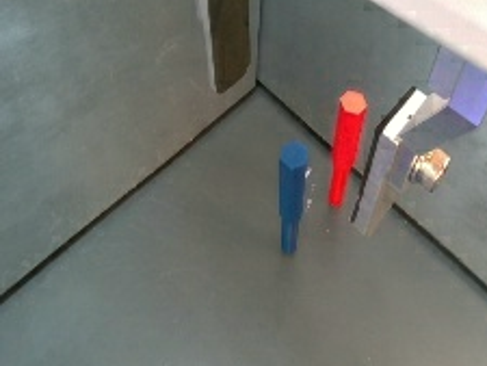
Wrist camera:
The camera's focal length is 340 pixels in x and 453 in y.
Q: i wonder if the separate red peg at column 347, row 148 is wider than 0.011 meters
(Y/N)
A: Y.
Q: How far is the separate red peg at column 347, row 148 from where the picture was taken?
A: I'd say 0.301 meters.
